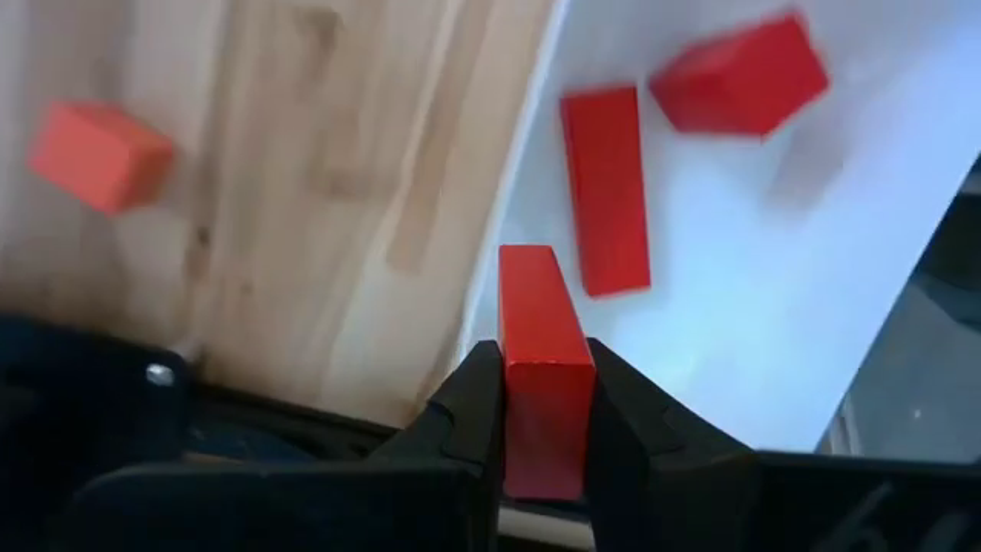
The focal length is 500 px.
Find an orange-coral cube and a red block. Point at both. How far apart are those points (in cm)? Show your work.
Orange-coral cube: pixel (100, 154), depth ≈ 18.4 cm
Red block: pixel (540, 361), depth ≈ 8.2 cm
Offset across the image ≈ 16.7 cm
Depth offset = 18.4 - 8.2 = 10.2 cm
Straight-line distance = √(offset across the image² + depth offset²) = √(16.7² + 10.2²) = 19.6 cm
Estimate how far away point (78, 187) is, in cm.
18.8
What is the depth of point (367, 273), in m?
0.239
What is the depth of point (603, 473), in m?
0.077
